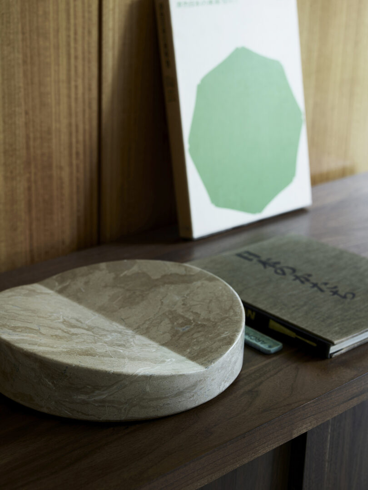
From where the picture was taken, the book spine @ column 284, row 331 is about 97.0 cm away.
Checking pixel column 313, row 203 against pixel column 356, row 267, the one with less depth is pixel column 356, row 267.
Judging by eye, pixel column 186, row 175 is 116.4 cm from the camera.
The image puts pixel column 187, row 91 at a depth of 115.2 cm.
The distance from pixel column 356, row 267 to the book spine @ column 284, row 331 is 17.2 cm.
